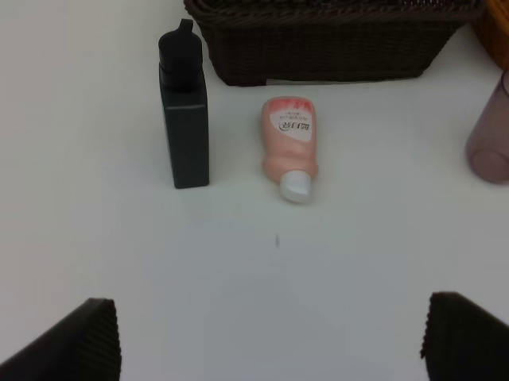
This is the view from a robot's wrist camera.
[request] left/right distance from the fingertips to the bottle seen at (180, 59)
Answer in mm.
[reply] Probably 58 millimeters to the left.
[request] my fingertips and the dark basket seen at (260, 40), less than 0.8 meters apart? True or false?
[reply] true
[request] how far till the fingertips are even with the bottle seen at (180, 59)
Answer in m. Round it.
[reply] 0.26 meters from the fingertips.
